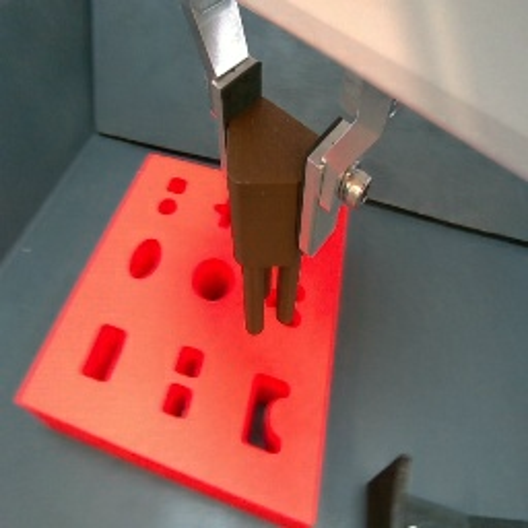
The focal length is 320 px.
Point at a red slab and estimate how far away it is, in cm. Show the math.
Pixel: (151, 361)
Edges: (82, 275), (328, 377)
Size in pixels = sqrt((328 - 82)^2 + (377 - 275)^2) = 266 px
Real size: about 22.8 cm
Depth = focal length * real size / size in pixels = 320 * 22.8 / 266 = 27.4 cm
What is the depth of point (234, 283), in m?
0.299
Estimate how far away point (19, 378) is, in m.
0.301
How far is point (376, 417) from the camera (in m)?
0.291
